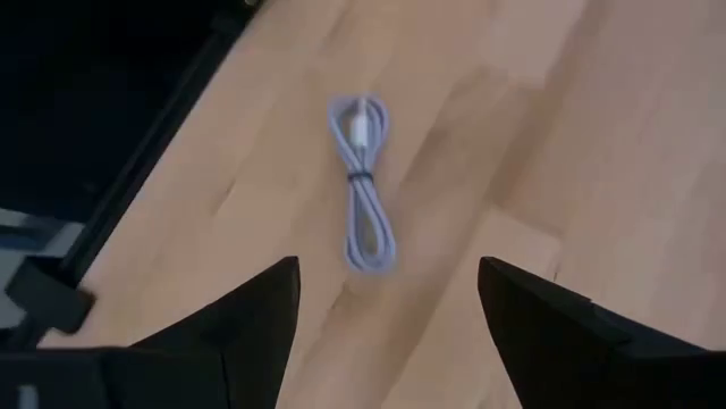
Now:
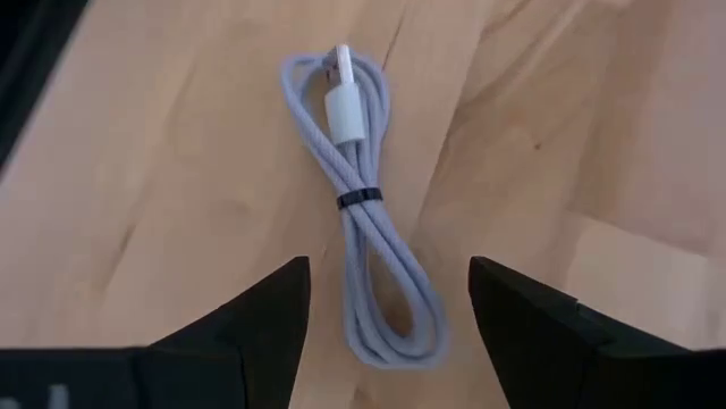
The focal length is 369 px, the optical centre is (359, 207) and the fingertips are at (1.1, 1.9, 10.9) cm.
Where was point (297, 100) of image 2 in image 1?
[335, 122]
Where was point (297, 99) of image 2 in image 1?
[335, 121]
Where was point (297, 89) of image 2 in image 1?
[336, 115]
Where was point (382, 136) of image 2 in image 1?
[380, 145]
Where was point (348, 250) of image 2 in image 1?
[350, 204]
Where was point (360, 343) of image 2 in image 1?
[349, 257]
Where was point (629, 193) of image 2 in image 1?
[522, 195]
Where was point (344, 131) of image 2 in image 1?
[357, 140]
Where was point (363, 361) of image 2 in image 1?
[350, 267]
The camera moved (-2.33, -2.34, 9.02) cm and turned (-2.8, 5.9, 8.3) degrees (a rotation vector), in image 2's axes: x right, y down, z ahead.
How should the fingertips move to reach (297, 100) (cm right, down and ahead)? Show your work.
In image 1: (335, 122)
Lens distortion: small
Corrected for the turn = (335, 122) rotated by (2.8, -5.9, -8.3) degrees = (282, 109)
Shift in x = 282 − 297 = -15 px
Pixels from centre = 282 − 359 = -77 px
Depth = (focal length × move right − pixels from centre × move ahead) / shift = (369 × (-2.33) − (-77) × 9.02) / (-15) = (-859.77 − (-694.54)) / (-15) = -165.23 / (-15) = 11.0 cm
Right of the camera = (x − centre x) × depth / focal length = (297 − 359) × 11.0 / 369 = -1.8 cm
Down from the camera = (y − centre y) × depth / focal length = (100 − 207) × 11.0 / 369 = -3.2 cm
From the fingertips = (right, down, depth) − fingertips = (-1.8, -3.2, 11.0) − (1.1, 1.9, 10.9) = (-2.9, -5.1, 0.1) cm
Is that point where the fingertips would close? no
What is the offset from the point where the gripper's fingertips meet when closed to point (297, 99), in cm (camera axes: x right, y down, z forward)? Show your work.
In image 1: (335, 121)
Lens distortion: small, but there's too little parallax to triangulate reliably
Depth by eye ≈ 11.5 cm
Right of the camera = (x − centre x) × depth / focal length = (297 − 359) × 11.5 / 369 = -1.9 cm
Down from the camera = (y − centre y) × depth / focal length = (99 − 207) × 11.5 / 369 = -3.4 cm
From the fingertips = (right, down, depth) − fingertips = (-1.9, -3.4, 11.5) − (1.1, 1.9, 10.9) = (-3.0, -5.3, 0.6) cm
Is that point where the fingertips would close? no
